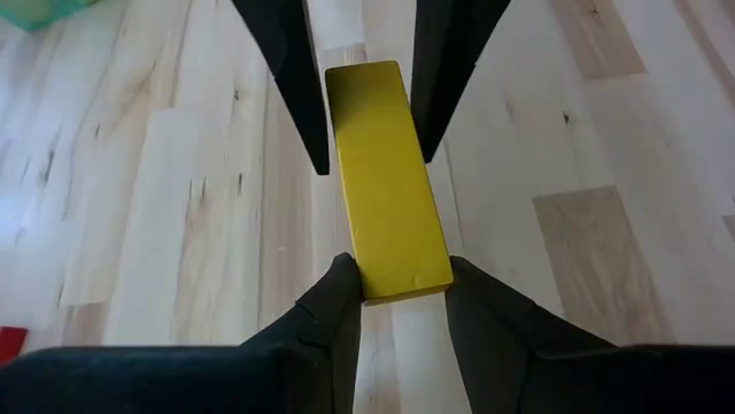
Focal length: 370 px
<question>Which is farther away in this picture, the spot at pixel (655, 159) or the spot at pixel (471, 293)?</question>
<answer>That's the spot at pixel (655, 159).</answer>
<question>Can you tell how far the spot at pixel (241, 107) is from the camera?</question>
<answer>It's roughly 27.7 cm from the lens.</answer>
<question>The spot at pixel (471, 293) from the spot at pixel (655, 159), distance?</question>
<answer>19.4 cm or so.</answer>
